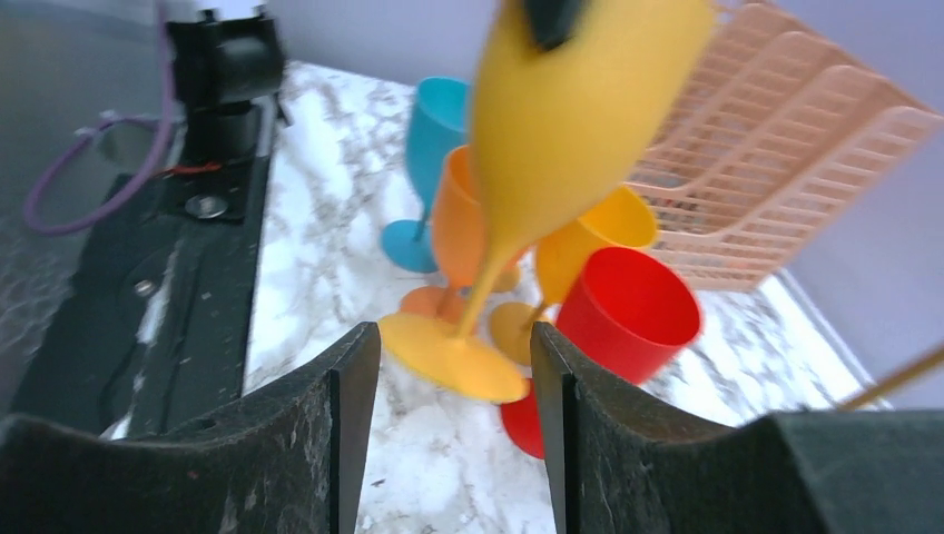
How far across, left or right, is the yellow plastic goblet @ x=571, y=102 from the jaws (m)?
0.038 metres right, roughly.

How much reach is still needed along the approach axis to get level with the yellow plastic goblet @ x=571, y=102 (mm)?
It's 66 millimetres.

